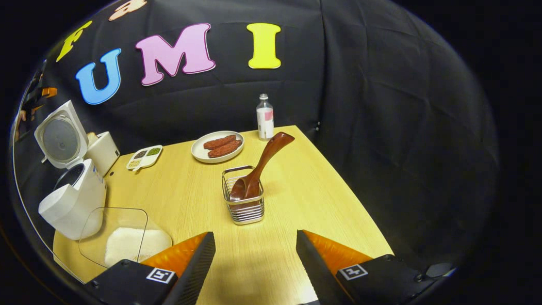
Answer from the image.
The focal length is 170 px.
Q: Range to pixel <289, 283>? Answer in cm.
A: 19.8 cm.
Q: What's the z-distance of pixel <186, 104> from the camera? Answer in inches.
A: 26.7 in.
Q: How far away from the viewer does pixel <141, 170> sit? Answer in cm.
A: 49.7 cm.
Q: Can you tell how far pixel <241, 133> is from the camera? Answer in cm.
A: 72.1 cm.
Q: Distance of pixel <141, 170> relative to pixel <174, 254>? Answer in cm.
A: 60.6 cm.
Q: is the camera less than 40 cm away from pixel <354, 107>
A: No.
